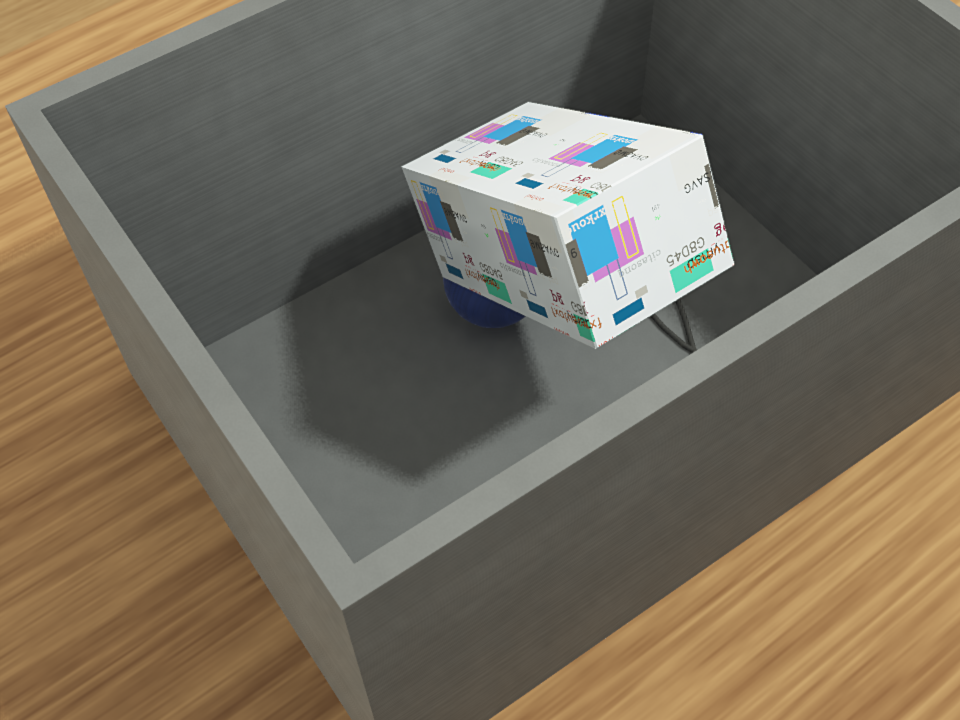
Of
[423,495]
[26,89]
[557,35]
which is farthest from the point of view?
[26,89]

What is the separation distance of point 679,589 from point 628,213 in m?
0.22

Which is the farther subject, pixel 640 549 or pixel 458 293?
pixel 458 293

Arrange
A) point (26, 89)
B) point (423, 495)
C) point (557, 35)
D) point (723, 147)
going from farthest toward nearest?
point (26, 89) > point (723, 147) > point (557, 35) > point (423, 495)

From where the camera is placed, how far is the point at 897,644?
2.056 ft

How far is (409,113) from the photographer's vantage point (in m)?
0.70

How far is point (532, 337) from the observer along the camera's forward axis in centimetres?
73.8

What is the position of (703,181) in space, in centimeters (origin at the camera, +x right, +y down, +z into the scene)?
(10.5, -8.4, 56.5)

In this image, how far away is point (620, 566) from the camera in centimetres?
56.0

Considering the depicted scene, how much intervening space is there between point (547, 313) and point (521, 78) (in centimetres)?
21.1

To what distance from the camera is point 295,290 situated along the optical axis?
29.64 inches

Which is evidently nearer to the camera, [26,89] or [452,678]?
[452,678]

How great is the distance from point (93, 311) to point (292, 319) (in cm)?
12.8

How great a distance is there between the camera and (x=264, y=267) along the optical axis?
28.34 inches

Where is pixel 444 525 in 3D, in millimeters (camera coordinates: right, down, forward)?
(-13, 59, 427)

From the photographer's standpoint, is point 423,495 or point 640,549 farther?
point 423,495

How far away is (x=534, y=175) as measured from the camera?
58.2 cm

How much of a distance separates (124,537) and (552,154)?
31.7cm

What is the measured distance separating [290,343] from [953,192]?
396mm

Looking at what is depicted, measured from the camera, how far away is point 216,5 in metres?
0.92

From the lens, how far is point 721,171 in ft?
2.60

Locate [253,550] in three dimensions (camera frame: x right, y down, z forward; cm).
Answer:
(-11.4, 9.6, 60.7)

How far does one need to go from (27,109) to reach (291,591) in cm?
25.0
